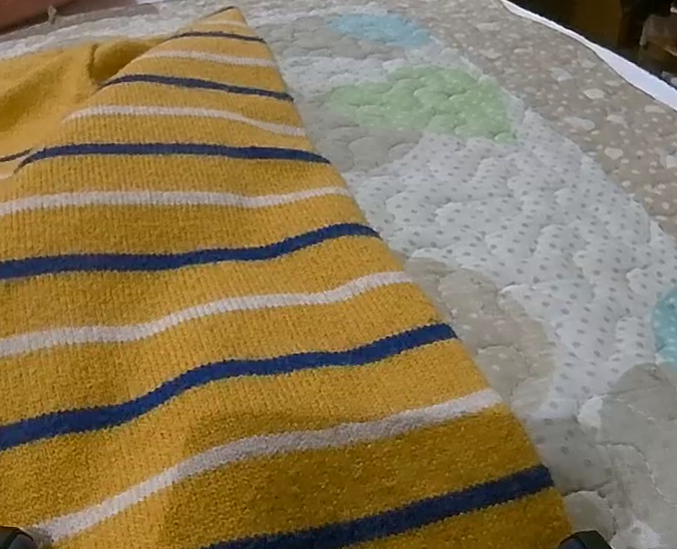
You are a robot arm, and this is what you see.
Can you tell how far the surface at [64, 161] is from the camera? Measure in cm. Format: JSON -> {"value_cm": 14.6}
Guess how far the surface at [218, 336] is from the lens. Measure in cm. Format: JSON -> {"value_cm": 12.5}
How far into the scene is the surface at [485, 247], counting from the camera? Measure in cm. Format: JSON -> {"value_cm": 17.6}
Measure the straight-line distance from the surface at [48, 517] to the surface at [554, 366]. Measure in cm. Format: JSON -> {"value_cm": 11.3}
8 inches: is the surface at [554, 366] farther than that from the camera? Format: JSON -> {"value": false}
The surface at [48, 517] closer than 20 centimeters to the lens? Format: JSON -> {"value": true}
